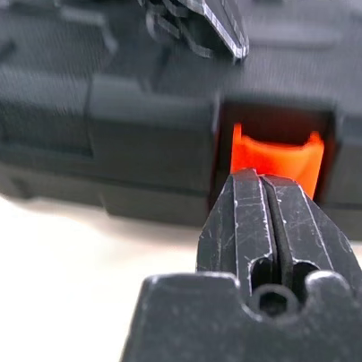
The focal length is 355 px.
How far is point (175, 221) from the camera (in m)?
0.14
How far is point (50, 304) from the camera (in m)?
0.12
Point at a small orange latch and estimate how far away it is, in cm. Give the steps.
Pixel: (274, 157)
Opposite edges: (231, 156), (321, 165)
Size in pixels = √((321 - 231)² + (165 - 156)²) = 90 px
Real size ≈ 2.8 cm
Distance from the camera = focal length × real size / size in pixels = 355 × 2.8 / 90 = 11.0 cm
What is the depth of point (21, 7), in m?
0.14
